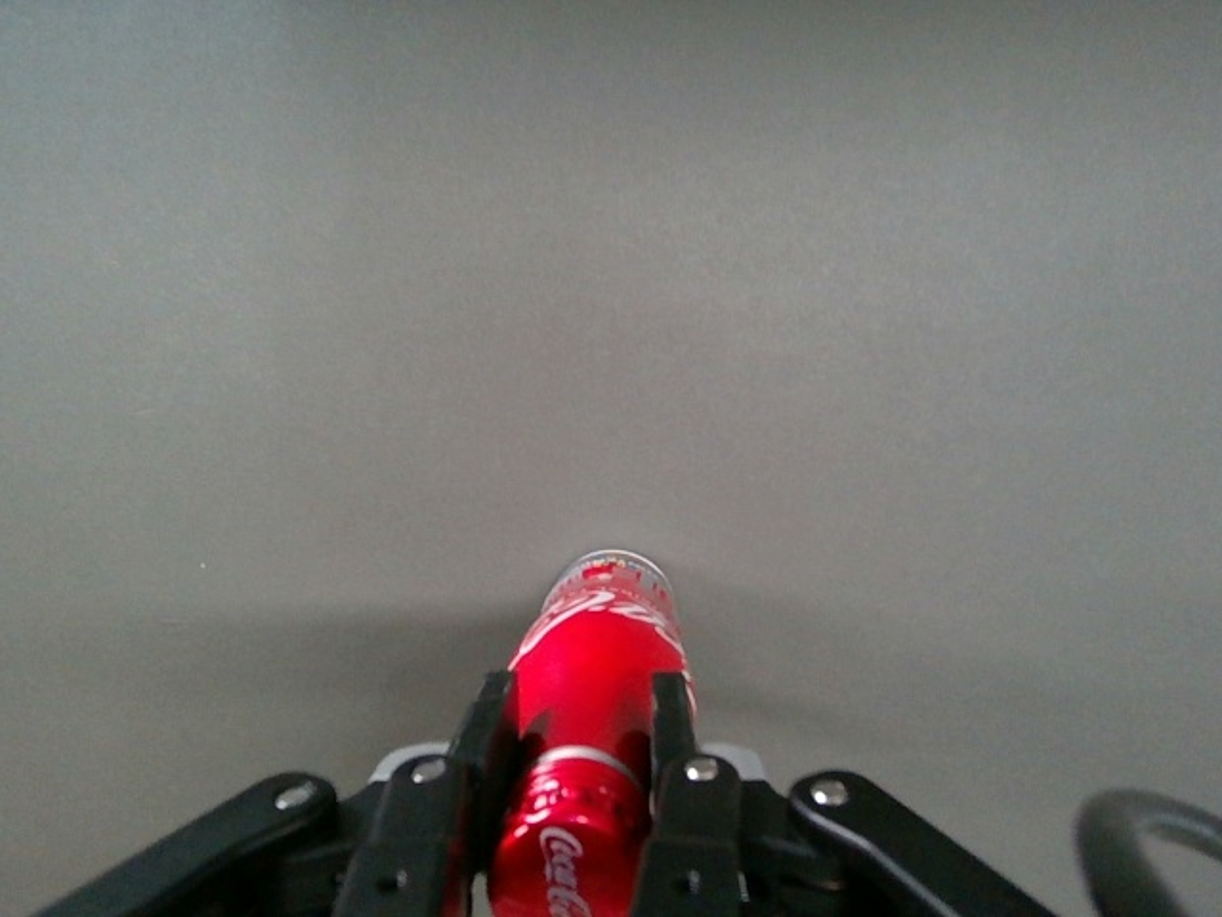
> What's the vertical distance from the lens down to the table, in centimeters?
It's 30.1 centimetres up.
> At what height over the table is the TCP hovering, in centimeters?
I'd estimate 14.8 centimetres.
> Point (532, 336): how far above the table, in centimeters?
It's 0.0 centimetres up.
